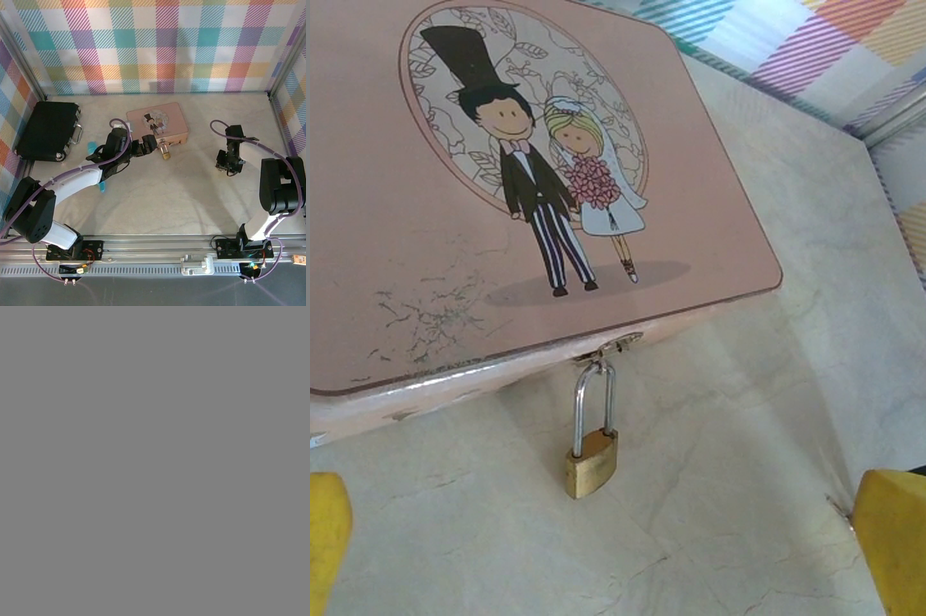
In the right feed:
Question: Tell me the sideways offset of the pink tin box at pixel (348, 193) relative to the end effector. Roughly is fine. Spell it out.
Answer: left by seventy-seven millimetres

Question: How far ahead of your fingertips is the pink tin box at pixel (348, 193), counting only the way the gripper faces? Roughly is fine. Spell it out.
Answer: eighty-six millimetres

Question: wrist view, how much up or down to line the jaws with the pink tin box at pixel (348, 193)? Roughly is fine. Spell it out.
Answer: up by thirty-seven millimetres

